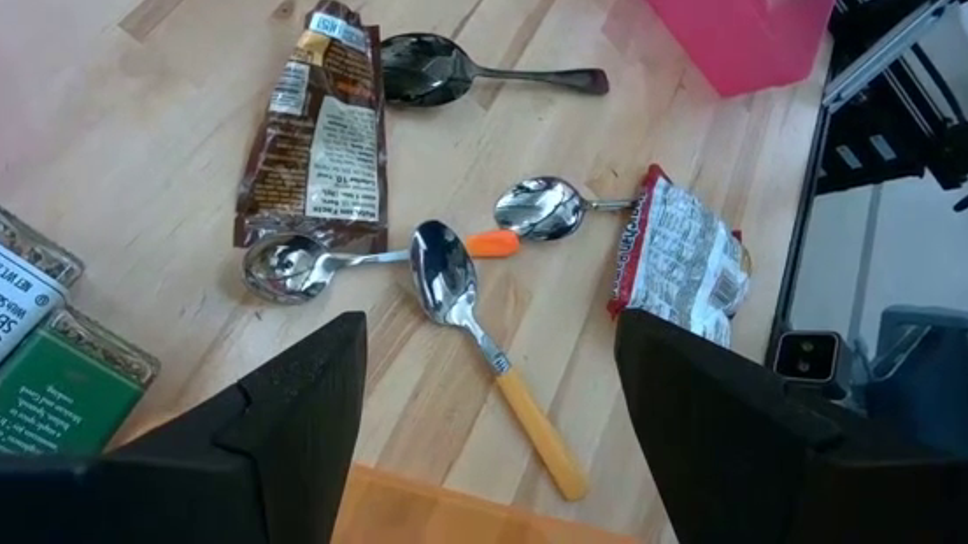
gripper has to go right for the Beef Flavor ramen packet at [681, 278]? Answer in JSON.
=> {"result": true}
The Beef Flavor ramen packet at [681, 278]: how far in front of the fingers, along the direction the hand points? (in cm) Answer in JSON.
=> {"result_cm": 25.7}
